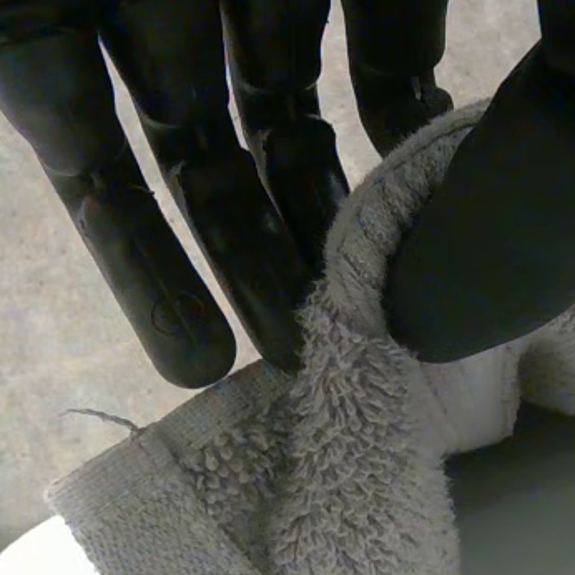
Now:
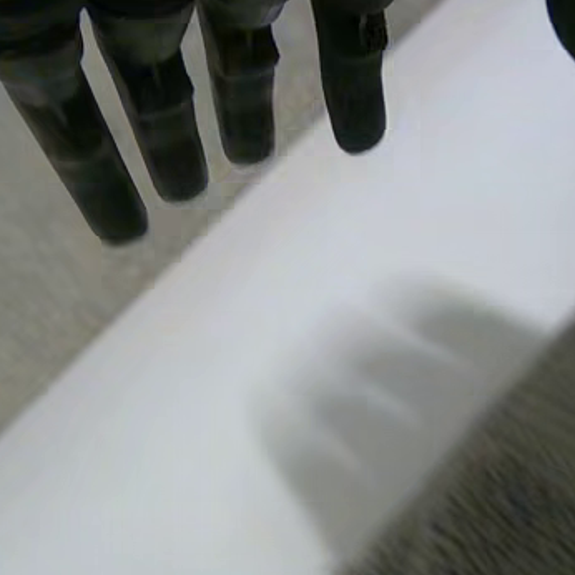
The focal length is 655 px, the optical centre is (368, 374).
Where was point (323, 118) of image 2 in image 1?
hidden
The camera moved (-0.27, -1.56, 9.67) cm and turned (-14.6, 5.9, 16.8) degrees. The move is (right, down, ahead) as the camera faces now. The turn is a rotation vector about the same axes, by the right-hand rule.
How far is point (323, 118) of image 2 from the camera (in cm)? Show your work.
In image 1: hidden, so can't triangulate
Depth by eye ≈ 55.1 cm
